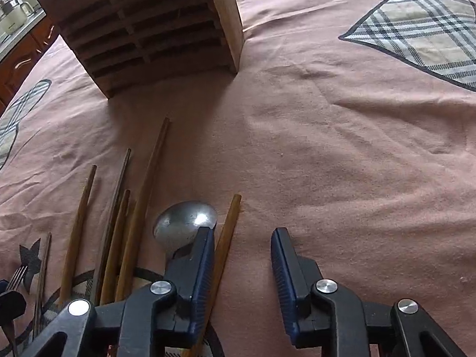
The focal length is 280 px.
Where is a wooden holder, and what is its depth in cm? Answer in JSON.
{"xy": [153, 18], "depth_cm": 17.8}
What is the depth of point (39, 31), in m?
0.955
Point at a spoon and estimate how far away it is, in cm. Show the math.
Position in the image: (175, 228)
Edge pixels: (157, 241), (210, 205)
Apparent span = sqrt((210 - 157)^2 + (241 - 205)^2) = 64 px
Real span: about 3.5 cm
Distance from the camera = focal length * real span / apparent span = 280 * 3.5 / 64 = 15.3 cm
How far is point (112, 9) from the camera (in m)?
0.170
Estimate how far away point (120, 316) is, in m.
0.068
